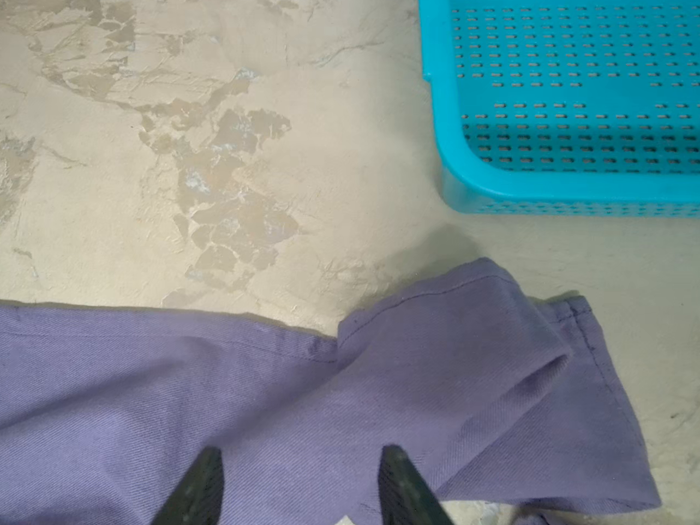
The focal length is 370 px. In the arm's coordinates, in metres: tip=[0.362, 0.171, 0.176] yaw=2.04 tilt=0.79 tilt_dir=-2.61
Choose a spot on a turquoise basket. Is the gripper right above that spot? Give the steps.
Turquoise basket: at (577, 190)
Where the gripper would land: (314, 433)
Error right in the image ≈ 0.121 m
Error up in the image ≈ 0.102 m
Image right, in the arm's axes = (cos(yaw), sin(yaw)) = (cos(2.04), sin(2.04)) = (-0.452, 0.892)
Image up, in the arm's axes = (-sin(yaw), cos(yaw)) = (-0.892, -0.452)
Move = error right × image right + error up × image up = 0.121 × (-0.452, 0.892) + 0.102 × (-0.892, -0.452) = (-0.146, 0.062) m
New position = tip + move = (0.362, 0.171) + (-0.146, 0.062) = (0.216, 0.233) m
Length of the move = √((-0.146)² + 0.062²) = 0.159 m
Lined up (within 0.02 m)? 0.159 ≥ 0.02, so no
